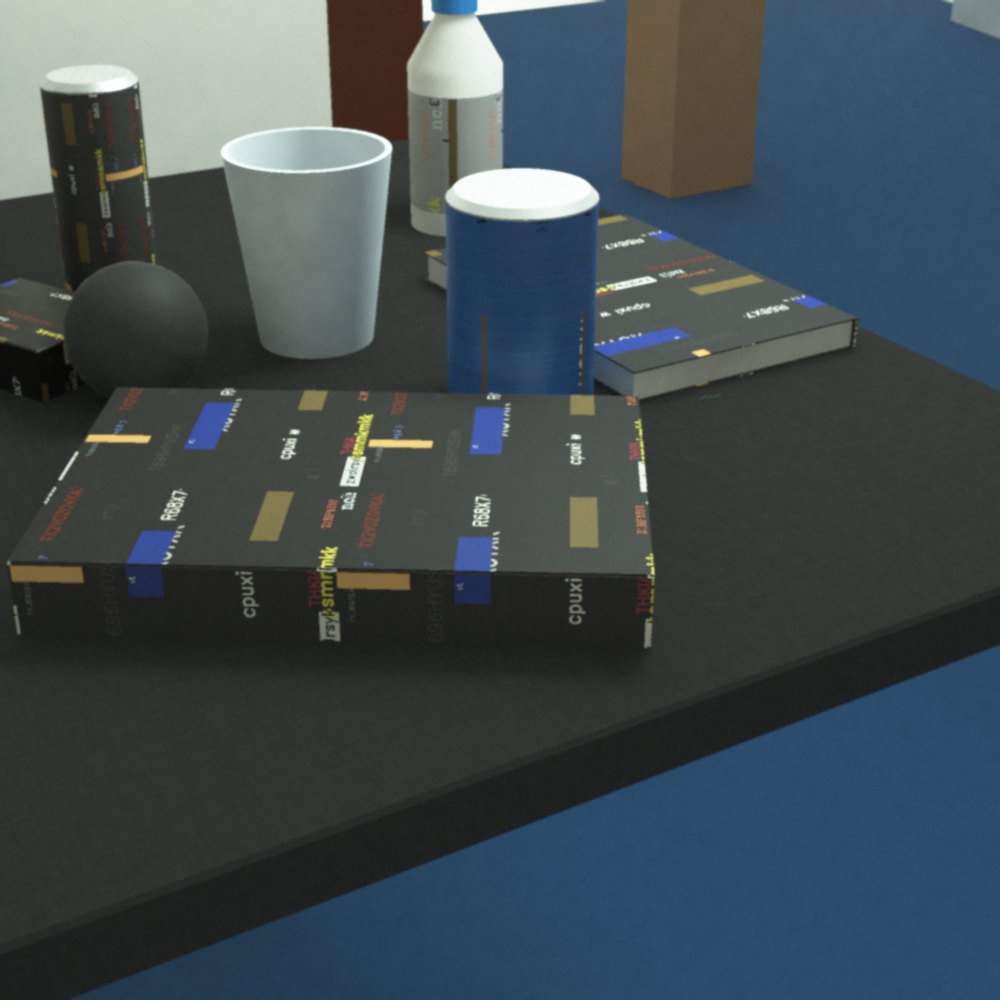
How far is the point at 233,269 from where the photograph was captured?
1.007m

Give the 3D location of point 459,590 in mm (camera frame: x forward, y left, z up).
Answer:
(611, 15, -34)

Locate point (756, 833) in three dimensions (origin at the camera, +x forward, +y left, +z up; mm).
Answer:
(1800, -285, -370)

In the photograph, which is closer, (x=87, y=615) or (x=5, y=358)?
(x=87, y=615)

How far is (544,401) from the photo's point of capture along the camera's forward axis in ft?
2.453

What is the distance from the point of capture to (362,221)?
0.846 metres

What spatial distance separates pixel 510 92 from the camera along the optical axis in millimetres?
4922

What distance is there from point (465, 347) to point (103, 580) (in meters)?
0.245

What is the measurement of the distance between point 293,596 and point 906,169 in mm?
3836

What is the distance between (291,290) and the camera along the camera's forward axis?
2.804ft

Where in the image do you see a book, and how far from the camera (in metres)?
(690, 315), 0.887 metres

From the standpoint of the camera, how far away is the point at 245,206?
84.0cm

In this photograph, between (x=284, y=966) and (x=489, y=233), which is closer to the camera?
(x=489, y=233)

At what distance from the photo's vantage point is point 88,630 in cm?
62.6

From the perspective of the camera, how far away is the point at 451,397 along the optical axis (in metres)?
0.752

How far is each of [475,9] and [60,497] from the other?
502 millimetres

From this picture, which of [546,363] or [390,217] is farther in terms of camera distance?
[390,217]

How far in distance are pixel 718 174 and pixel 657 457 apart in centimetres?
333.3
